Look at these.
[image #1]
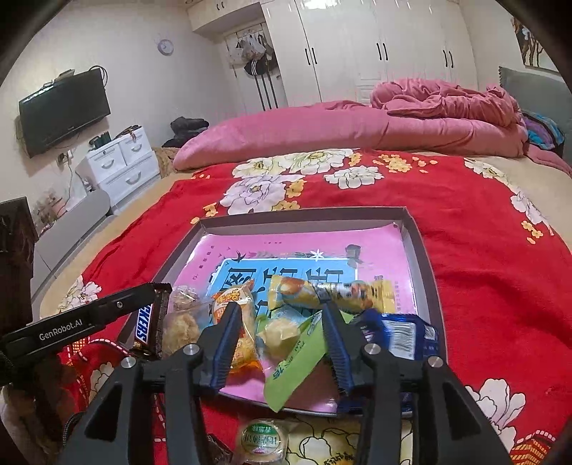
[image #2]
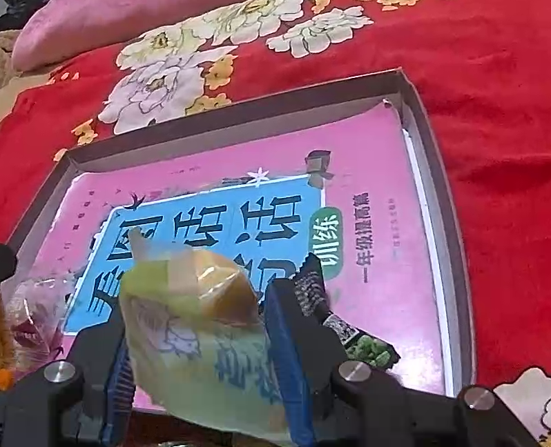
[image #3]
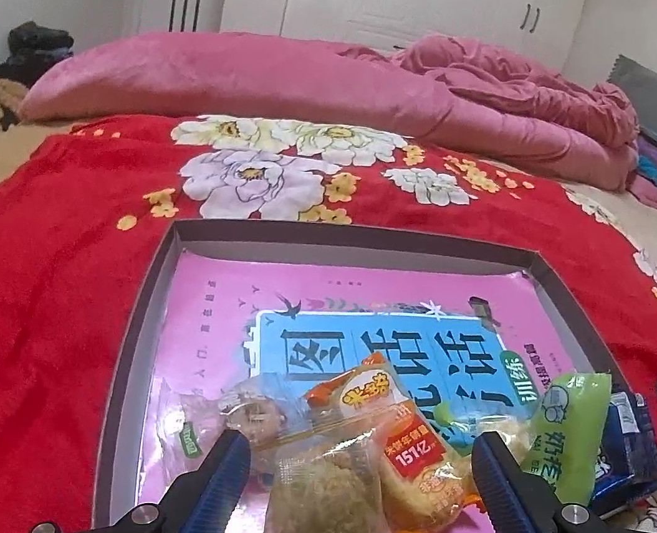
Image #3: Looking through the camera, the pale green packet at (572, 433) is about 5.6 inches away.
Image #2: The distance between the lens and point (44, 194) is 12.9 inches.
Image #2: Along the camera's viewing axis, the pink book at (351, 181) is 10.2 inches out.
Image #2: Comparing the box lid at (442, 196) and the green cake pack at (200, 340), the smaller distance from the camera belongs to the green cake pack.
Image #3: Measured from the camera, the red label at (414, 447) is 5.9 inches away.
